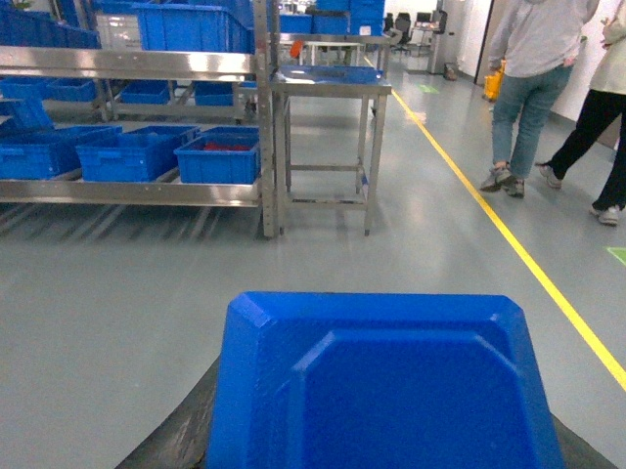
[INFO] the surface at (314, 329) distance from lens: 6.5 cm.
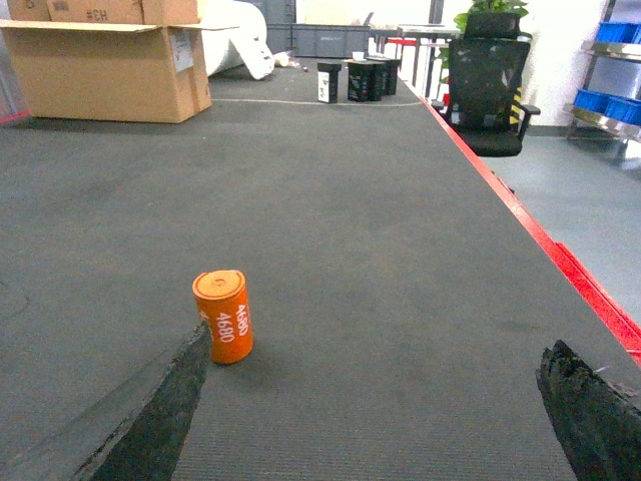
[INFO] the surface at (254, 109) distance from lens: 131.4 cm.
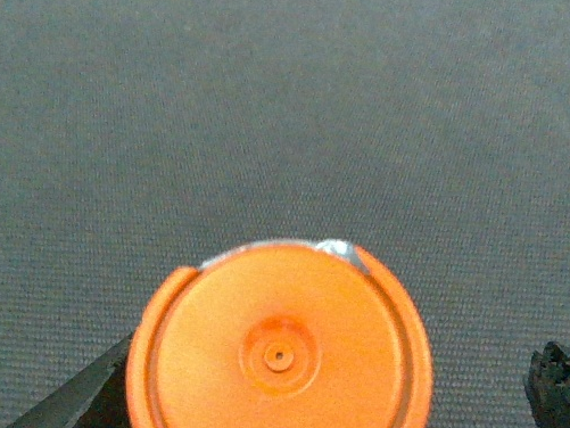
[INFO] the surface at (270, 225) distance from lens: 17.6 cm.
